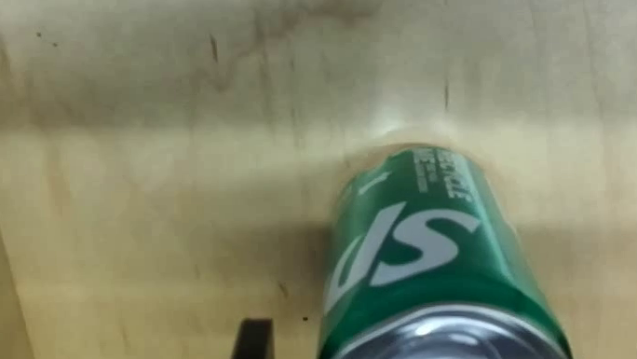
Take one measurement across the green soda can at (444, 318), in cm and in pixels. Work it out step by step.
True size ≈ 5.0 cm
Endpoints: (320, 334), (548, 305)
Size in pixels = √((548 − 320)² + (334 − 305)²) = 230 px
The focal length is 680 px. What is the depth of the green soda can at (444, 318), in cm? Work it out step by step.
Depth = focal length × true size / size in pixels = 680 × 5.0 / 230 = 14.8 cm
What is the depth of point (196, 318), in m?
0.258
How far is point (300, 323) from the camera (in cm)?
25.5
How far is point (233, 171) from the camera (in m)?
0.231
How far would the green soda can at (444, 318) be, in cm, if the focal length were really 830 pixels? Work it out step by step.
Depth = focal length × true size / size in pixels = 830 × 5.0 / 230 = 18.0 cm
